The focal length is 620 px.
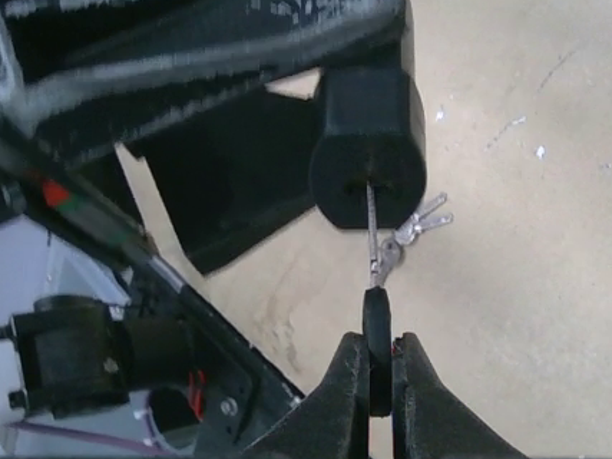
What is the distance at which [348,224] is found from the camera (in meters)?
0.162

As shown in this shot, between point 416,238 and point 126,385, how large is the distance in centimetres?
25.8

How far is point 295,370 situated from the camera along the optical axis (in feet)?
1.541

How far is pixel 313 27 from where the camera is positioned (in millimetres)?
135

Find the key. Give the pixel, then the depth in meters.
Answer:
(379,319), 0.135 meters

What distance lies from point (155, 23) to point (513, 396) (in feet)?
0.911

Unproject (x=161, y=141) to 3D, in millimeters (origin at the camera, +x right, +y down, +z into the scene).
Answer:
(-45, -27, 206)

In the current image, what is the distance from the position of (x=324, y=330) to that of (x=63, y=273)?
42.3 cm

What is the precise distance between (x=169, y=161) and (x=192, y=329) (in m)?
0.365

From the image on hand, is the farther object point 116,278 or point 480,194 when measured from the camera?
point 116,278

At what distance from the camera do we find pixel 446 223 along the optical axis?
366mm

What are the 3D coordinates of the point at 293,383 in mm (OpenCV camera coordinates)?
(-9, 118, 475)

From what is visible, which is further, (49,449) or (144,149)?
(49,449)

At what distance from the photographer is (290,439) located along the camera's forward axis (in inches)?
3.27

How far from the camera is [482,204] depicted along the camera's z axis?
0.349m

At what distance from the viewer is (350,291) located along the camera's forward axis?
16.76 inches

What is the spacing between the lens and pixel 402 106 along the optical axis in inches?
5.36

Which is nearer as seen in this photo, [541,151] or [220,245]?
[220,245]
